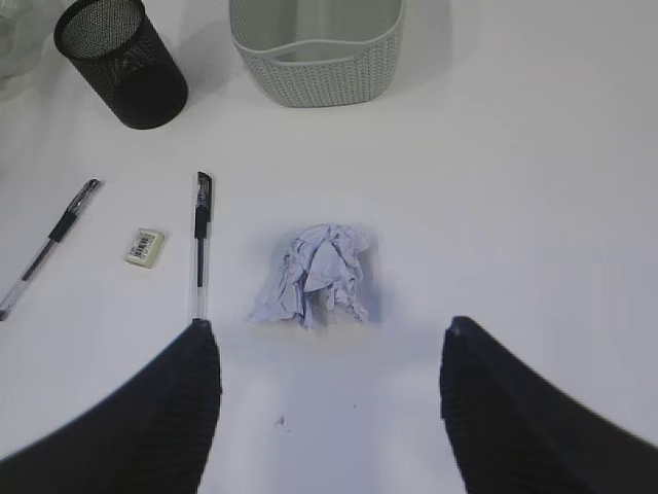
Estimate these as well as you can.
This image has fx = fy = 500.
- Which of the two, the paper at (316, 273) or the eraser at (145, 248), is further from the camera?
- Looks like the eraser.
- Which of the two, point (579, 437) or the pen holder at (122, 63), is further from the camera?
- Looks like the pen holder at (122, 63).
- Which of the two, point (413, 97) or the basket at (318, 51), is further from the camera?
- Looks like point (413, 97).
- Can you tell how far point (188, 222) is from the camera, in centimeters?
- I'd say 46.6cm.
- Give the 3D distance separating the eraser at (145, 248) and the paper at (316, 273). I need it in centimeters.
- About 16.6cm, straight-line.
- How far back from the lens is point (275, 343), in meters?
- It's 0.408m away.
